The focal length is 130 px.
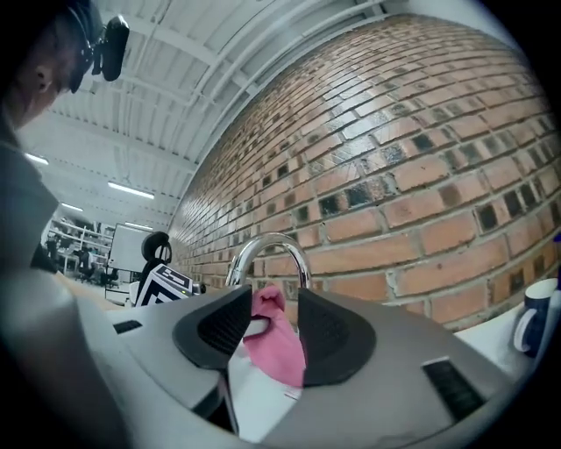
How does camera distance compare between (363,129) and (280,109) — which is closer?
(363,129)

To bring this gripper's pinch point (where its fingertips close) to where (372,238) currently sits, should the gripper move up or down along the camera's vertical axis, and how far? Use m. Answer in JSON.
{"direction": "up", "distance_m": 0.023}

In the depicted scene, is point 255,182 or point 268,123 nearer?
point 255,182

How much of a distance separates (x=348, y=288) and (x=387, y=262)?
3.45 inches

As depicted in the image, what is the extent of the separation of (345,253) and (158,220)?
537.3cm

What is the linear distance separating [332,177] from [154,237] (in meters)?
0.791

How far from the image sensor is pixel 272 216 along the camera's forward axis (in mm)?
417

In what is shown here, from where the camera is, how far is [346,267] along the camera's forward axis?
24.0 cm

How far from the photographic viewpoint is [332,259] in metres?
0.263

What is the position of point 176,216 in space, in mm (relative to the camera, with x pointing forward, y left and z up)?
(2421, 2116, 144)

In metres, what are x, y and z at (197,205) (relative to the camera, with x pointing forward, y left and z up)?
(1.155, 0.755, 0.166)

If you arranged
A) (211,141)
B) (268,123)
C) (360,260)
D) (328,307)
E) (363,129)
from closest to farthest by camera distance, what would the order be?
(328,307), (360,260), (363,129), (268,123), (211,141)

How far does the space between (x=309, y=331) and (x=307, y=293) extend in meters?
0.029

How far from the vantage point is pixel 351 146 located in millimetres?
278

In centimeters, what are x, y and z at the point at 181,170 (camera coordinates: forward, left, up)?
(219.6, 187.1, 103.8)

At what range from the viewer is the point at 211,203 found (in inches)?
33.74

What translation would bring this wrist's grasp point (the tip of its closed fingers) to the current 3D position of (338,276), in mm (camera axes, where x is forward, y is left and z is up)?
(138, -134, -57)

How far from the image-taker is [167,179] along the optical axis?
2.329 m

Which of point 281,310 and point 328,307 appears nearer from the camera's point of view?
point 328,307

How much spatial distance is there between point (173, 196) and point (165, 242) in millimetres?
3179

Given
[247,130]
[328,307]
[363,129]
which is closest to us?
[328,307]

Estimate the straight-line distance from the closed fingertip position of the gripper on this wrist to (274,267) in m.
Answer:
0.268

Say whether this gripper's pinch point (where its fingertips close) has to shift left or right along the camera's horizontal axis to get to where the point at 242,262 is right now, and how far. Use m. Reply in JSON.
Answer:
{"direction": "left", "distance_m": 0.033}

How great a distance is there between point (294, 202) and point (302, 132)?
263mm

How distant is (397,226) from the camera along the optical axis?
190 millimetres

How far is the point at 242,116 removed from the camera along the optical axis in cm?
97.0

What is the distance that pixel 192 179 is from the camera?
6.350ft
